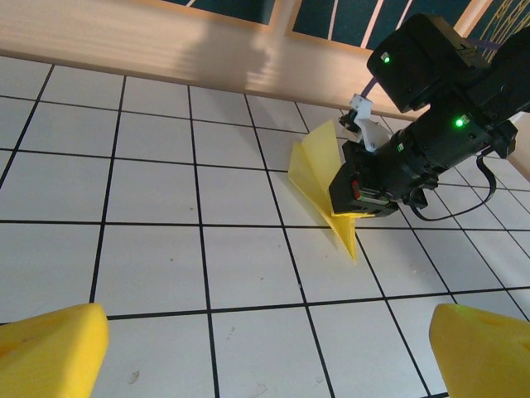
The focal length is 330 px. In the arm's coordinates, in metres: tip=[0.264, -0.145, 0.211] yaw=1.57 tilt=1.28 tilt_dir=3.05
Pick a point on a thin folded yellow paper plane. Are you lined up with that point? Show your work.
Thin folded yellow paper plane: at (315, 166)
Where the gripper would land if lowered straight down: below the picture
Gap right in the picture ≈ 0.128 m
Gap up in the picture ≈ 0.329 m
Picture right, in the arm's axes = (cos(yaw), sin(yaw)) = (cos(1.57), sin(1.57)) = (0.001, 1.000)
Picture up, in the arm's axes = (-sin(yaw), cos(yaw)) = (-1.000, 0.001)
Move = gap right · picture right + gap up · picture up = 0.128 · (0.001, 1.000) + 0.329 · (-1.000, 0.001) = (-0.329, 0.128) m
New position = tip + move = (0.264, -0.145) + (-0.329, 0.128) = (-0.065, -0.017) m
Distance to move = √((-0.329)² + 0.128²) = 0.353 m
Lined up (within 0.02 m)? 0.353 ≥ 0.02, so no
